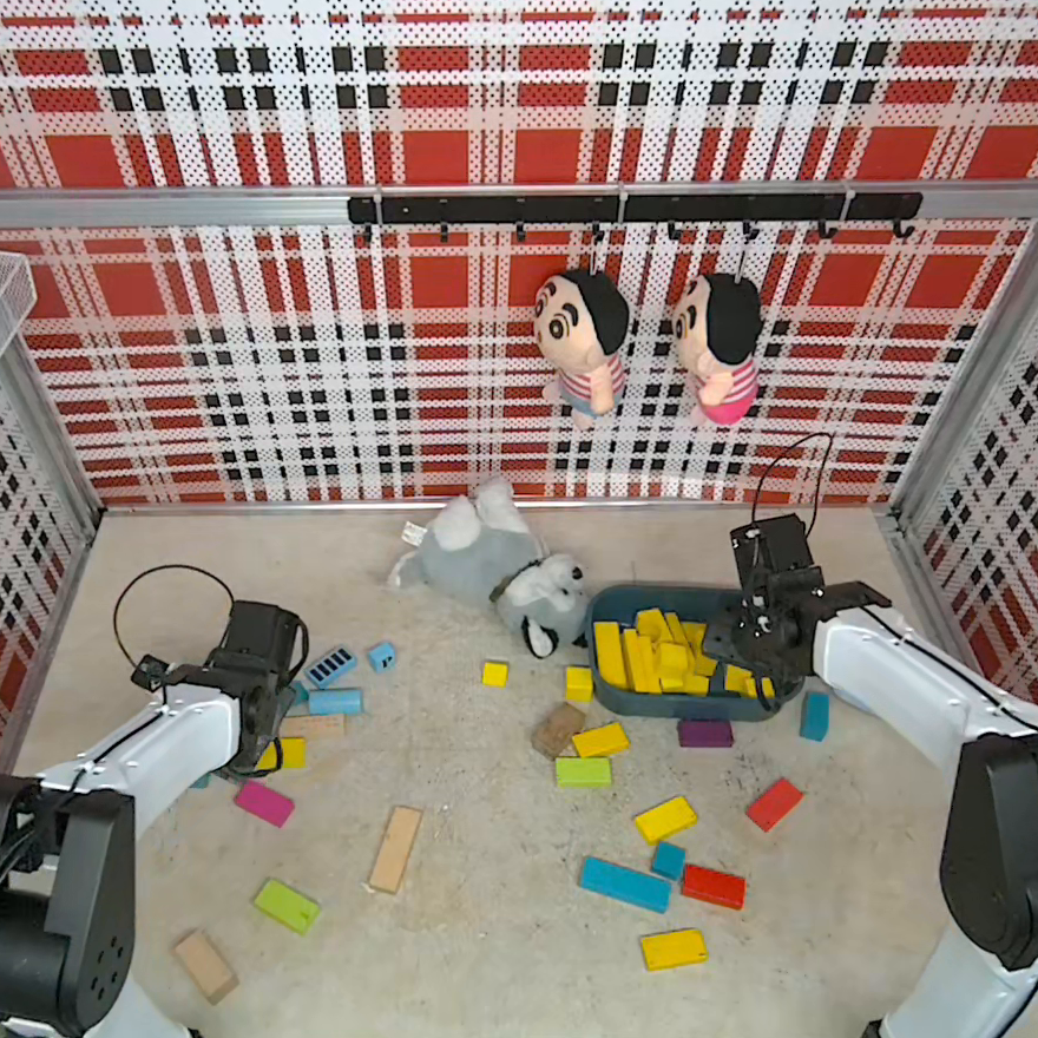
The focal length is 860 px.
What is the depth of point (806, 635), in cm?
67.9
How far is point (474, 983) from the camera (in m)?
0.84
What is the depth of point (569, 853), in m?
0.92
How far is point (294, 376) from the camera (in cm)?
112.1
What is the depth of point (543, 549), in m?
1.08
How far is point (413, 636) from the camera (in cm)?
109.4
